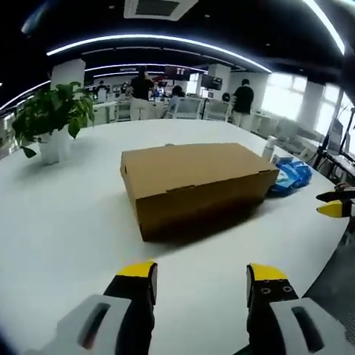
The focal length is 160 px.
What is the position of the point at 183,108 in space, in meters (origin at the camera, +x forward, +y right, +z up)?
(2.641, 0.077, 1.259)

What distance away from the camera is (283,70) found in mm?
2979

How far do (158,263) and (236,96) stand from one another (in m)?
3.46

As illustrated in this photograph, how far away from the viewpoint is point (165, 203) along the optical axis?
0.20 m

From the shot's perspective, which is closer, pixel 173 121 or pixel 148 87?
pixel 173 121

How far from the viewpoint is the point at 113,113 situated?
9.143 feet

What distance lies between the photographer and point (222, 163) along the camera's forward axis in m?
0.27

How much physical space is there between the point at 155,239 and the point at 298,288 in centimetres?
24.8

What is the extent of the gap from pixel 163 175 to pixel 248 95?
3.37 m

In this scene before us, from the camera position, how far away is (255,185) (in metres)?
0.27

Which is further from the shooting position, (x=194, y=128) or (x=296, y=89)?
(x=296, y=89)

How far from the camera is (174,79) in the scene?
8.957 feet

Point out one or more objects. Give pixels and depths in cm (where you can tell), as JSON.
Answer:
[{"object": "white table", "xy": [46, 229]}, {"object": "brown cardboard shoe box", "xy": [195, 184], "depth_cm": 20.8}, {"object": "potted plant", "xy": [51, 119]}]

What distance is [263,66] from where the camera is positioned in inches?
130.71

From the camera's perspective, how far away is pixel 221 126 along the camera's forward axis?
102.6cm

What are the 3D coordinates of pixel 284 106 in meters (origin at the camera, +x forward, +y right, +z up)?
(3.305, 2.884, 2.110)

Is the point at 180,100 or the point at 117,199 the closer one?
the point at 117,199

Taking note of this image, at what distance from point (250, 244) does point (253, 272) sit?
0.17m
